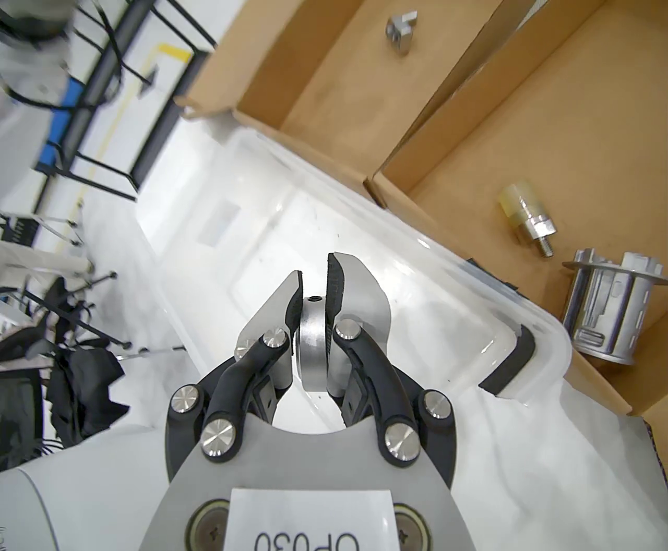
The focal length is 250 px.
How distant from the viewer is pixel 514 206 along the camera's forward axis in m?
0.183

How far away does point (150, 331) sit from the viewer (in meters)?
1.655

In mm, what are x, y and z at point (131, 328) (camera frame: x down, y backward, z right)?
(385, -1780, -1252)

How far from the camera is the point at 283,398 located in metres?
0.291

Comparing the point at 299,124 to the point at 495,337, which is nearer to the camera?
the point at 495,337

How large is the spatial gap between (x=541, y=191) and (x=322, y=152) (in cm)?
22.6

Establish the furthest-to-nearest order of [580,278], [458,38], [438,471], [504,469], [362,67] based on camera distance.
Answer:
1. [362,67]
2. [458,38]
3. [504,469]
4. [580,278]
5. [438,471]

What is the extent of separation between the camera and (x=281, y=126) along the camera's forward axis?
348mm

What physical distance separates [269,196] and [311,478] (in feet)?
1.074

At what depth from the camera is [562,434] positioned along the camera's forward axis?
0.165 m

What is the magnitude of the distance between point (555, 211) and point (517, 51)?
0.431 feet

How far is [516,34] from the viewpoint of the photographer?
0.162 metres

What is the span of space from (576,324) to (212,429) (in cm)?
22.3

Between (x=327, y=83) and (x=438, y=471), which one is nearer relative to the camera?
(x=438, y=471)

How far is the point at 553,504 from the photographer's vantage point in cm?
16.0

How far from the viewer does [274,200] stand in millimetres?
334

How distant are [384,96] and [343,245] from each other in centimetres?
17.9

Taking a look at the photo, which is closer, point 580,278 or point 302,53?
point 580,278

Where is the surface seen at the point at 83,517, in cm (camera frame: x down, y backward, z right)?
(23.1, -22.3, -21.4)

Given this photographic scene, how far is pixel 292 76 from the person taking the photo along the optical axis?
32.0 cm

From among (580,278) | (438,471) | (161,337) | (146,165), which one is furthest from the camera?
(161,337)

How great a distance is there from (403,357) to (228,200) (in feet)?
1.041

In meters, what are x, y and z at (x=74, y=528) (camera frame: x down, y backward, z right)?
(0.233, -0.212, -0.214)
